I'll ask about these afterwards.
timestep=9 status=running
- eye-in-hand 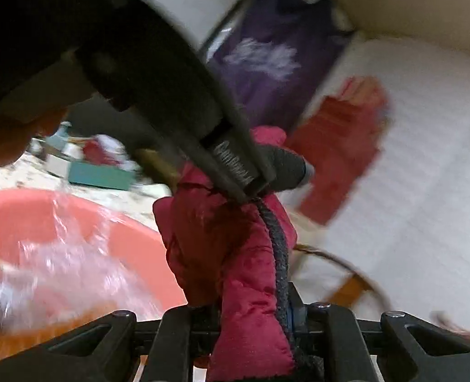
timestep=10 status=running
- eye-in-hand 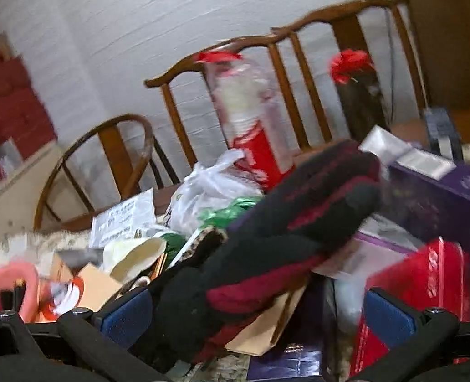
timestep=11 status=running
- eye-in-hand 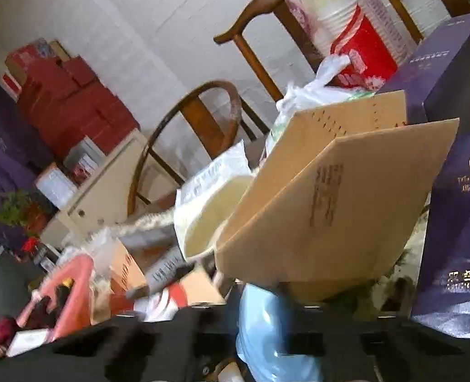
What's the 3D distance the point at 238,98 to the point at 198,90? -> 0.31 m
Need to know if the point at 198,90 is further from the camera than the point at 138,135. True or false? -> False
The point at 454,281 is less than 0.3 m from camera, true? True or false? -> True
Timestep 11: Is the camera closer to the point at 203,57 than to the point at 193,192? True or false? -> False
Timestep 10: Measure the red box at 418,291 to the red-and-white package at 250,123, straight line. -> 0.38 m
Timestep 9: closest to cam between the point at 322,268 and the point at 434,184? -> The point at 434,184
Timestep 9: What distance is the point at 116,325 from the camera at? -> 0.08 m
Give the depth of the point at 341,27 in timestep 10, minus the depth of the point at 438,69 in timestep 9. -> -0.50 m
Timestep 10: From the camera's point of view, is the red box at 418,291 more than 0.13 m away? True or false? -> True
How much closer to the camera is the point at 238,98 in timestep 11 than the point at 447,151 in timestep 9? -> 0.25 m
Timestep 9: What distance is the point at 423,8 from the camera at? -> 1.42 m
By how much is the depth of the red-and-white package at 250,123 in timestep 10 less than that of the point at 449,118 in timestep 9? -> 0.92 m
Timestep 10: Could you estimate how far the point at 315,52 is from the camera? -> 1.29 m
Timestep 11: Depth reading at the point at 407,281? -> 0.17 m
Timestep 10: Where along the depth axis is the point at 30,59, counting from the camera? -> 1.45 m
